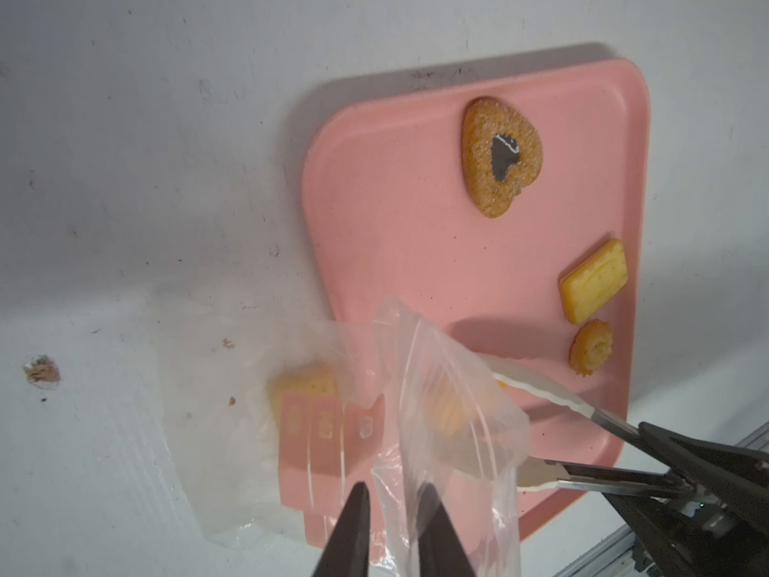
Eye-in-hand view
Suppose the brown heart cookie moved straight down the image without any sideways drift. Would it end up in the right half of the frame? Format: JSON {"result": "yes"}
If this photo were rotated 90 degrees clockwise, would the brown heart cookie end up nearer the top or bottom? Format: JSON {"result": "bottom"}
